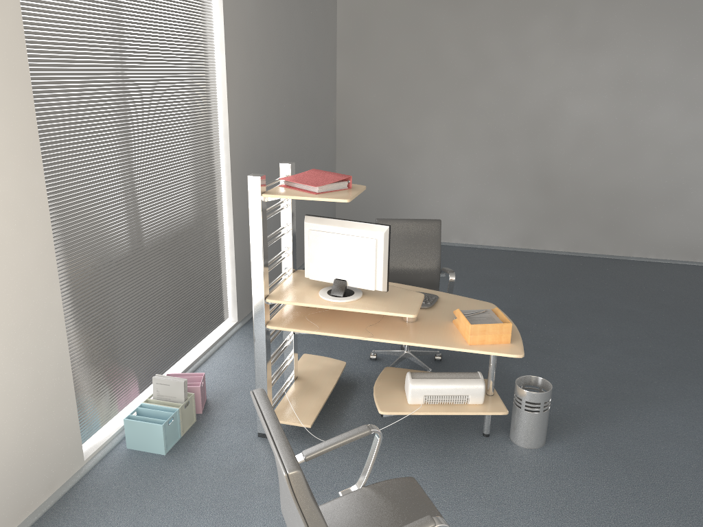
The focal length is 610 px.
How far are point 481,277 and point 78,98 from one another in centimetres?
449

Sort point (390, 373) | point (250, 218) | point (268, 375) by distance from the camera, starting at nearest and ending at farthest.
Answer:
point (250, 218)
point (268, 375)
point (390, 373)

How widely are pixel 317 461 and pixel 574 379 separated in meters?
2.05

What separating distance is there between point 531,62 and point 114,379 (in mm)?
5562

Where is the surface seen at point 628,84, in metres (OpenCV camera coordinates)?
(3.04, -1.97, 6.68)

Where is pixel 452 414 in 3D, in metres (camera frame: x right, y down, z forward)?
(0.57, 0.84, 3.40)

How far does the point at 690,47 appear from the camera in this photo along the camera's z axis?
6434 millimetres

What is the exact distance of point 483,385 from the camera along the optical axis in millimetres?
3423

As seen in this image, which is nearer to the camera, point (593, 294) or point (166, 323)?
point (166, 323)

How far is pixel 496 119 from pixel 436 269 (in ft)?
10.9

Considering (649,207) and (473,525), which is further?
(649,207)

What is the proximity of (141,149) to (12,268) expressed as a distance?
125cm

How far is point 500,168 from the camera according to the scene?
7.27 metres

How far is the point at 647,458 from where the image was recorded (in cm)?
348

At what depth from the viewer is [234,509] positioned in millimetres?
3032

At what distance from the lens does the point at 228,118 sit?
466 centimetres

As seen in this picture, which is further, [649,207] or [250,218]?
[649,207]

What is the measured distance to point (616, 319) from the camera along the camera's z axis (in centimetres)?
544

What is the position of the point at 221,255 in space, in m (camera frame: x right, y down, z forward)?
(-1.05, -0.06, 4.90)

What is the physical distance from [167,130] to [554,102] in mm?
4677

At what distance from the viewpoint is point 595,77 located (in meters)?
6.74

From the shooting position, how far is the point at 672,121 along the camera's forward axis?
6.68m

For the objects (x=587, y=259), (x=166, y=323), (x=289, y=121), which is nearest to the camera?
(x=166, y=323)
